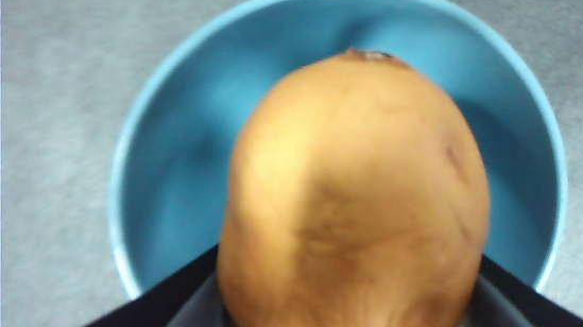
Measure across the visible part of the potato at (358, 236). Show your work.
Physical size ≈ 4.9 cm
Opposite edges: (225, 218), (480, 253)
Apparent size = √((480 - 225)² + (253 - 218)²) = 257 px
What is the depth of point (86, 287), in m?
0.188
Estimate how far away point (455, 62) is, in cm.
14.1
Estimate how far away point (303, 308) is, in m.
0.081
